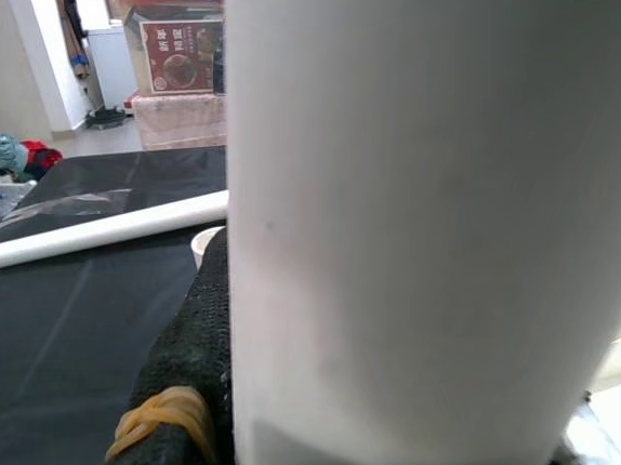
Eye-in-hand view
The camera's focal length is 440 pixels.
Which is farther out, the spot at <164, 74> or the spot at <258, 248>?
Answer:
the spot at <164, 74>
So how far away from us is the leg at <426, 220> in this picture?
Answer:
0.050 metres
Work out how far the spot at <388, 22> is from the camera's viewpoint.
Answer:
0.045 metres
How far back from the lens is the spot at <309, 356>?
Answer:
0.060 metres
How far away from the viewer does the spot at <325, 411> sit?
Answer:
0.063 metres
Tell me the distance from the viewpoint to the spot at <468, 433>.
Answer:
0.063 metres
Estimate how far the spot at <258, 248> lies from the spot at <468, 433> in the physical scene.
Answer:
0.040 metres
